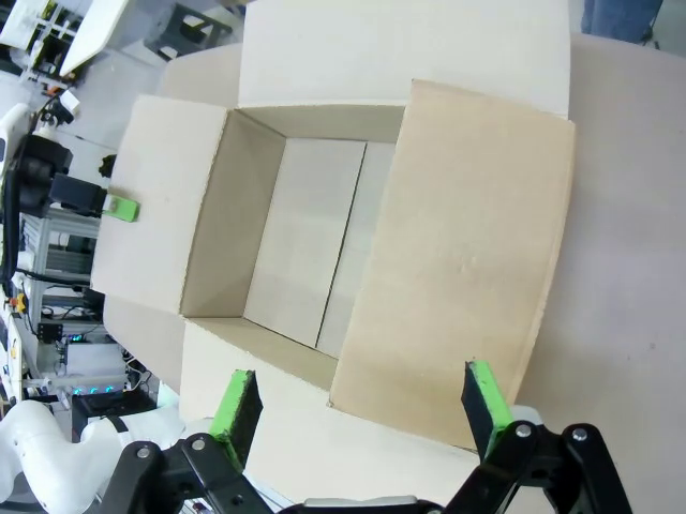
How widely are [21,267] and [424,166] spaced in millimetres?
2114

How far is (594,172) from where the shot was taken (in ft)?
0.996

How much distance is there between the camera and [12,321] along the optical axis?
1542 mm

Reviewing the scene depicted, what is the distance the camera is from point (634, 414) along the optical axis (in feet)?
0.869

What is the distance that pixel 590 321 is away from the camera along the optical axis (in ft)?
0.978

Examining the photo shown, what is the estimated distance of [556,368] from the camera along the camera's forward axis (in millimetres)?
310

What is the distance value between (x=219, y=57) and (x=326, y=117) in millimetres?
381

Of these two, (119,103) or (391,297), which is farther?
(119,103)

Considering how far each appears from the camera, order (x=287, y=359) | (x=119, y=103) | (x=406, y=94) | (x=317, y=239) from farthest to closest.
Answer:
1. (x=119, y=103)
2. (x=317, y=239)
3. (x=287, y=359)
4. (x=406, y=94)

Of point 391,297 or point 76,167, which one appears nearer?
point 391,297

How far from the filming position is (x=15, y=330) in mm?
1476

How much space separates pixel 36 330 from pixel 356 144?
198.0 cm

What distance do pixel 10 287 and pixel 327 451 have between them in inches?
89.01

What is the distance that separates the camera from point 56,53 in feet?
10.320

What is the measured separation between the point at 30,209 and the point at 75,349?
1.973m

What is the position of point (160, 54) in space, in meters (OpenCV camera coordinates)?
(-1.068, -1.239, 1.846)

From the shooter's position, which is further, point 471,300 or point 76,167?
point 76,167

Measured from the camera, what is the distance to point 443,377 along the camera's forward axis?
24.7 centimetres

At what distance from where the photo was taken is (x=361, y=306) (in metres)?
0.259

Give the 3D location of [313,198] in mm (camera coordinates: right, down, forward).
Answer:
(-36, -81, 454)

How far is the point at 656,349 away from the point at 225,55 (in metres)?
0.739

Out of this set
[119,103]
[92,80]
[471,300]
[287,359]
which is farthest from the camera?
[92,80]

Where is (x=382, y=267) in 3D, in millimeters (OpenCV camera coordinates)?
(25, 0, 256)
